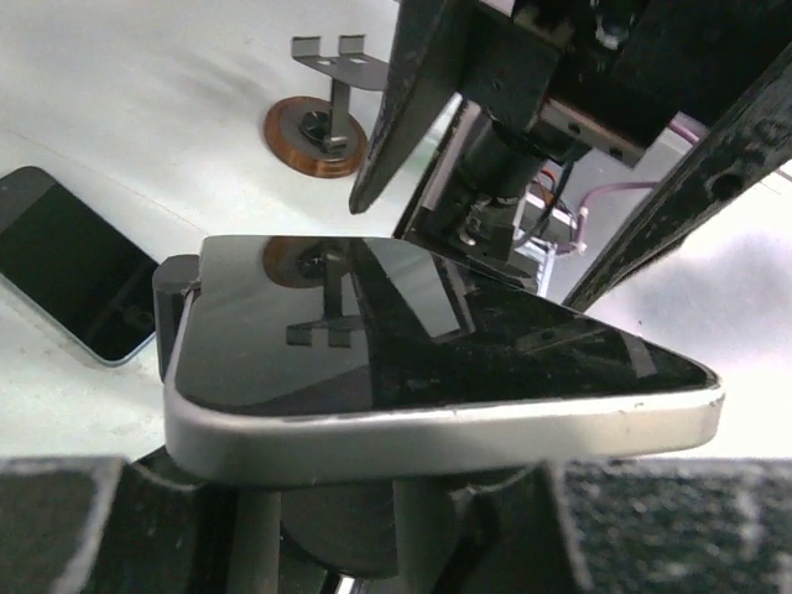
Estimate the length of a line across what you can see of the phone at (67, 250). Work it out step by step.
Physical size ≈ 7.1 cm
Endpoints: (26, 299), (98, 215)
Size in pixels = sqrt((98 - 26)^2 + (299 - 215)^2) = 111 px
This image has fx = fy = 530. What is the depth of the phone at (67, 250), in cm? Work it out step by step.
Distance from the camera = focal length * physical size / size in pixels = 530 * 7.1 / 111 = 33.9 cm
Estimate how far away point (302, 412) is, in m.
0.06
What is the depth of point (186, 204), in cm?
39.0
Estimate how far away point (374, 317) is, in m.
0.10
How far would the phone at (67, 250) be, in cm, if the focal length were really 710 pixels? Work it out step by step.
Distance from the camera = focal length * physical size / size in pixels = 710 * 7.1 / 111 = 45.4 cm
